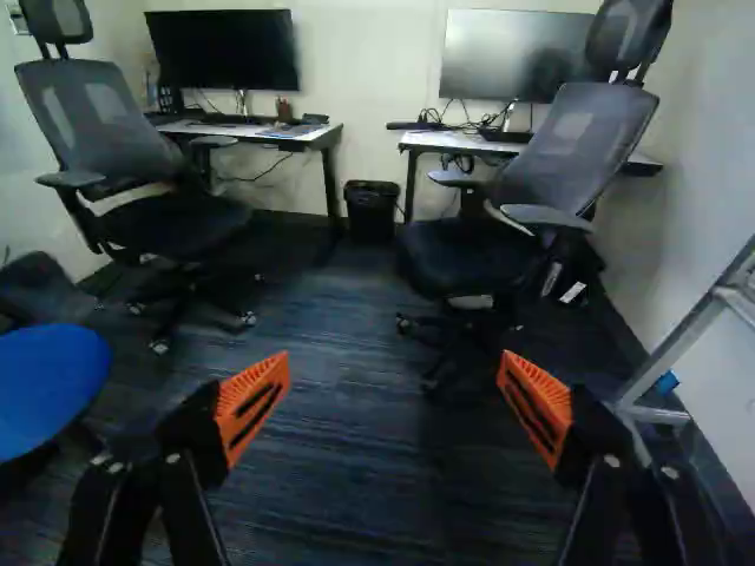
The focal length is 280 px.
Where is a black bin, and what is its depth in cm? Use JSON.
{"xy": [371, 199], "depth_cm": 189.8}
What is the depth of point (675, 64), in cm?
123.5
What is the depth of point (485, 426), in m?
1.052
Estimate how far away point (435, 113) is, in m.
1.723
